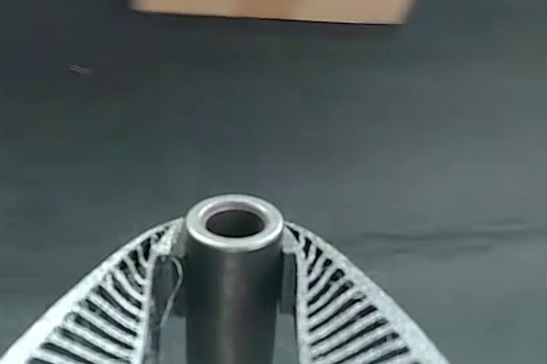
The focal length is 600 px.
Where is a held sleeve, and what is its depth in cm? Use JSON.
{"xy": [233, 294], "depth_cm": 11.9}
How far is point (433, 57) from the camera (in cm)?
51.7
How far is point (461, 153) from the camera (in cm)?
42.6
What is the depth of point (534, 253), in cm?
36.8
